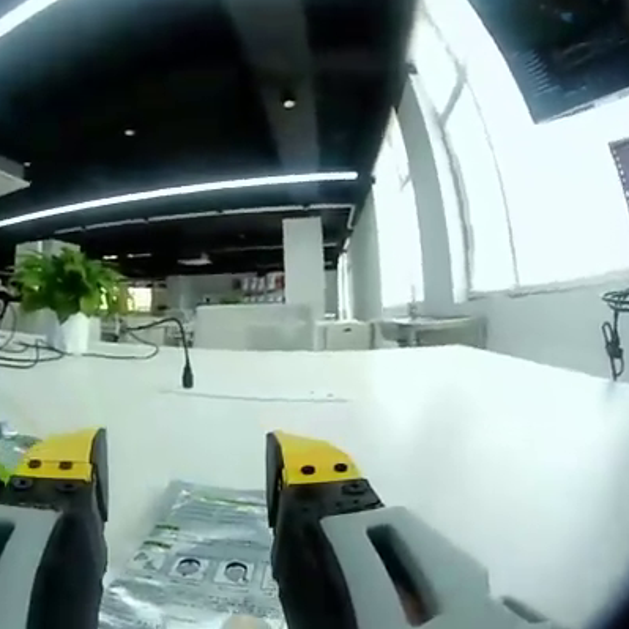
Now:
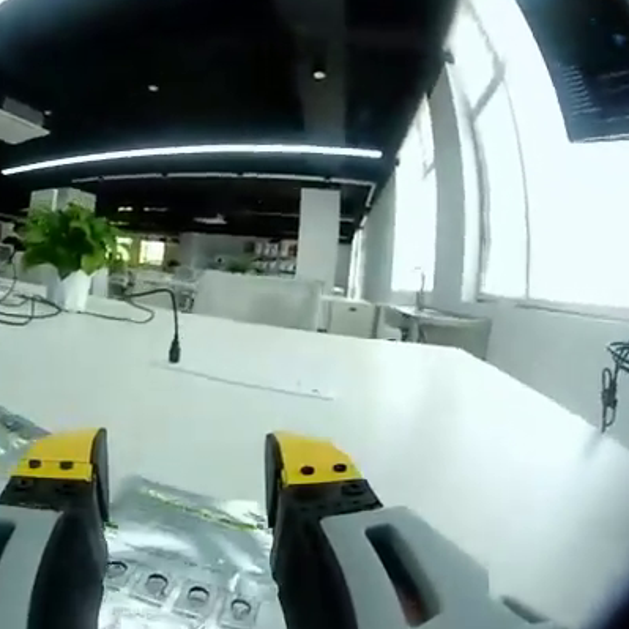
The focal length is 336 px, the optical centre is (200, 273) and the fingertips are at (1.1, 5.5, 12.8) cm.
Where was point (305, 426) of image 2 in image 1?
[308, 431]
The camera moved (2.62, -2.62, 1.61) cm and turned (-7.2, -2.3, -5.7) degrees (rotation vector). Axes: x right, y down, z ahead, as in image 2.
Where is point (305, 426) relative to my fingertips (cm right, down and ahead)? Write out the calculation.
In image 1: (308, 431)
Lens distortion: too large to triangulate
Depth by eye ≈ 32.5 cm
Right of the camera ≈ 11.3 cm
Down from the camera ≈ 16.6 cm
From the fingertips = (right, down, depth) - fingertips = (11.3, 16.6, 32.5) - (1.1, 5.5, 12.8) = (10.2, 11.1, 19.7) cm
Between the fingers? no
